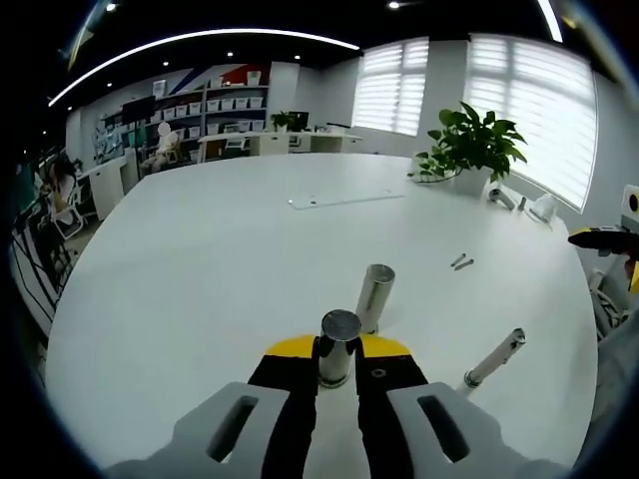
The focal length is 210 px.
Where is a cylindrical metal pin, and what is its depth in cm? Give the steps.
Position in the image: (380, 274)
Opposite edges: (360, 295), (386, 301)
Span in the image = √((386 - 360)² + (301 - 295)²) = 27 px
Real span ≈ 1.8 cm
Distance from the camera = focal length · real span / span in the image = 210 · 1.8 / 27 = 14.0 cm
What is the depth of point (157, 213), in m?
0.307
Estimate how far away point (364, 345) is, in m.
0.091
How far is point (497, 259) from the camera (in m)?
0.289
